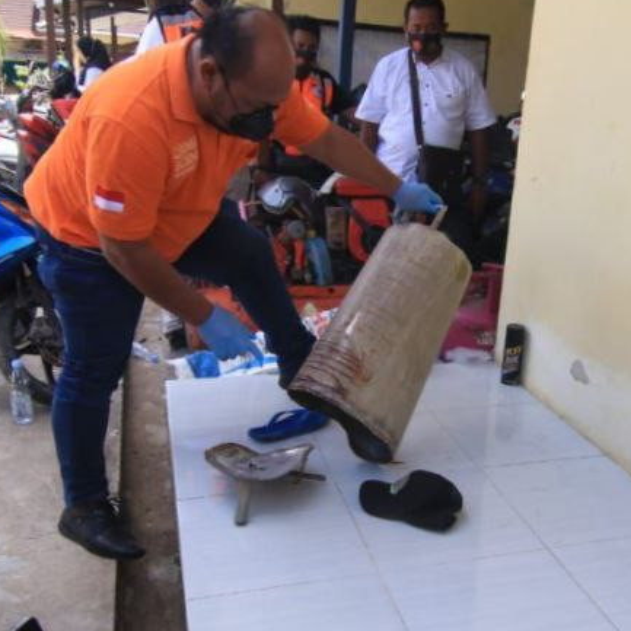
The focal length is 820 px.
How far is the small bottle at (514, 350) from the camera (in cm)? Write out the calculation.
Endpoints: (518, 323), (510, 385)
Real size: about 27.0 cm
Apparent size = sqrt((518 - 510)^2 + (385 - 323)^2) = 63 px
Depth = focal length * real size / apparent size = 820 * 27.0 / 63 = 351.4 cm
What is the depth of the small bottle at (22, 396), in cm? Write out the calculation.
Endpoints: (16, 359), (24, 425)
Real size: about 29.5 cm
Apparent size = sqrt((24 - 16)^2 + (425 - 359)^2) = 66 px
Depth = focal length * real size / apparent size = 820 * 29.5 / 66 = 366.5 cm
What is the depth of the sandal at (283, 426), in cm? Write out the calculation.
Endpoints: (248, 436), (326, 417)
Real size: about 30.0 cm
Apparent size = sqrt((326 - 248)^2 + (436 - 417)^2) = 80 px
Depth = focal length * real size / apparent size = 820 * 30.0 / 80 = 307.5 cm
